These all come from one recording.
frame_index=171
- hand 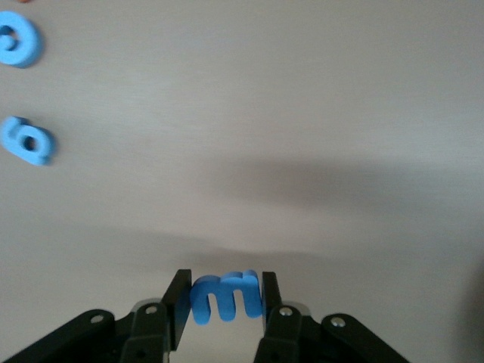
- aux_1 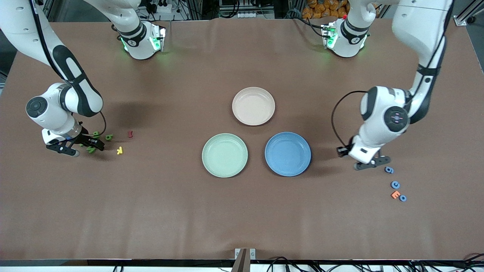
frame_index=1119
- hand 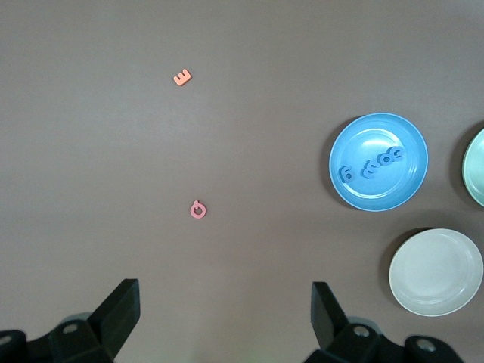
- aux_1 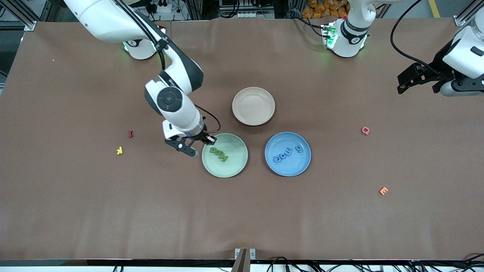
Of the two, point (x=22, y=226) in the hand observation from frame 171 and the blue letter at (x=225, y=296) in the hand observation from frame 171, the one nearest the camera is the blue letter at (x=225, y=296) in the hand observation from frame 171.
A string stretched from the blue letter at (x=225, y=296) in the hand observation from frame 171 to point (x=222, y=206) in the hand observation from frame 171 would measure 85 mm.
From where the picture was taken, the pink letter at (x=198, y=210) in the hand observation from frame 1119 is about 622 mm away.
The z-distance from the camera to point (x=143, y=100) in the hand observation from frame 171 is 214 mm.
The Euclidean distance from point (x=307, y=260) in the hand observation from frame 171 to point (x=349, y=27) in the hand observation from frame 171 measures 174 mm.
